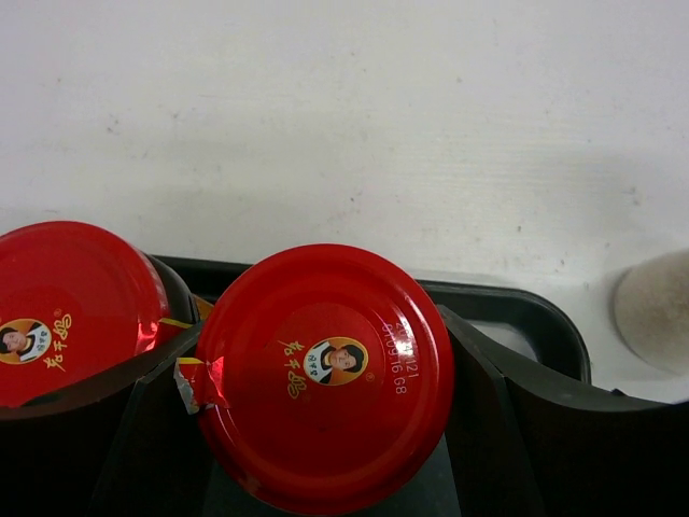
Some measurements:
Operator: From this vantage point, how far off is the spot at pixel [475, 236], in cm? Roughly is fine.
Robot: 26 centimeters
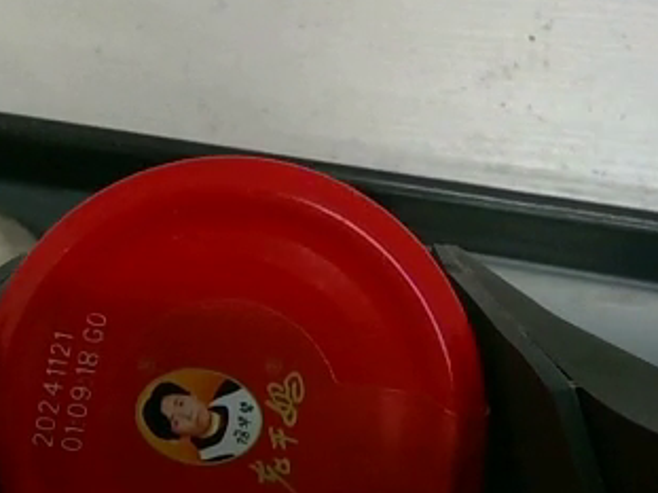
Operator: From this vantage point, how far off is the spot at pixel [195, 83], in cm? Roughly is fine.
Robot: 25 centimeters
